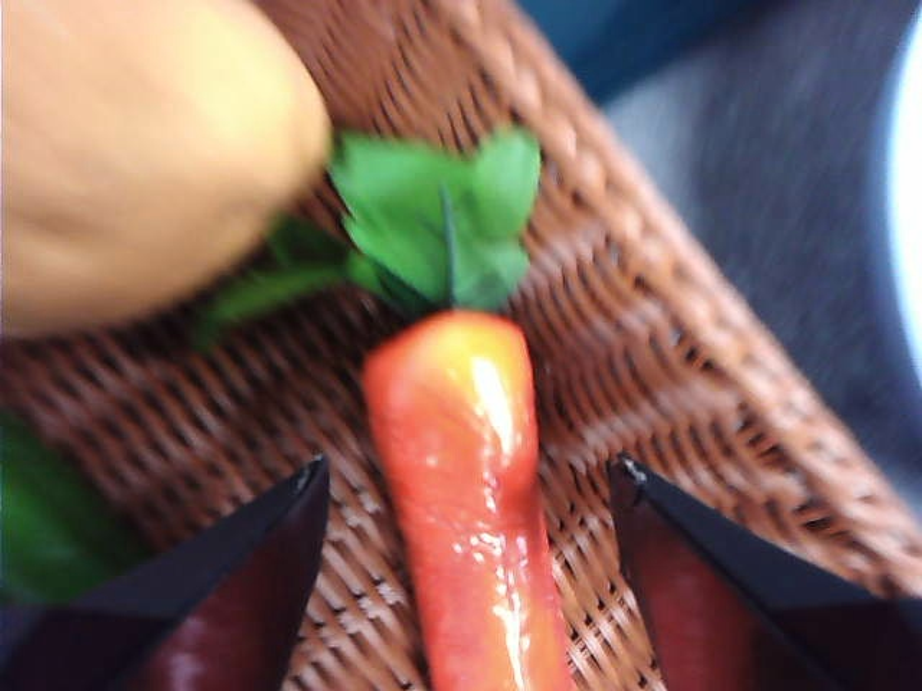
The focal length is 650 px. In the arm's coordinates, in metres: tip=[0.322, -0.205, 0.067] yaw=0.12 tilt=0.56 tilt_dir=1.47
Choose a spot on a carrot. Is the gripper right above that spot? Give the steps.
Carrot: at (461, 491)
Going straight down, the gripper lands at: (449, 494)
Offset right in the picture ≈ -0.004 m
Offset up in the picture ≈ 0.002 m
Picture right, in the arm's axes = (cos(yaw), sin(yaw)) = (cos(0.12), sin(0.12)) = (0.993, 0.120)
Picture up, in the arm's axes = (-sin(yaw), cos(yaw)) = (-0.120, 0.993)
Move = offset right · picture right + offset up · picture up = -0.004 · (0.993, 0.120) + 0.002 · (-0.120, 0.993) = (-0.004, 0.002) m
Goal = tip + move = (0.322, -0.205) + (-0.004, 0.002) = (0.318, -0.203) m
Length of the move = √((-0.004)² + 0.002²) = 0.004 m
Lined up (within 0.02 m)? 0.004 < 0.02, so yes
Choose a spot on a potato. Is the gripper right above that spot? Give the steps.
Potato: at (146, 146)
Going straight down, the gripper lands at: (449, 494)
Offset right in the picture ≈ -0.060 m
Offset up in the picture ≈ 0.064 m
Picture right, in the arm's axes = (cos(yaw), sin(yaw)) = (cos(0.12), sin(0.12)) = (0.993, 0.120)
Picture up, in the arm's axes = (-sin(yaw), cos(yaw)) = (-0.120, 0.993)
Move = offset right · picture right + offset up · picture up = -0.060 · (0.993, 0.120) + 0.064 · (-0.120, 0.993) = (-0.067, 0.056) m
Goal = tip + move = (0.322, -0.205) + (-0.067, 0.056) = (0.255, -0.149) m
Length of the move = √((-0.067)² + 0.056²) = 0.087 m
Lined up (within 0.02 m)? 0.087 ≥ 0.02, so no
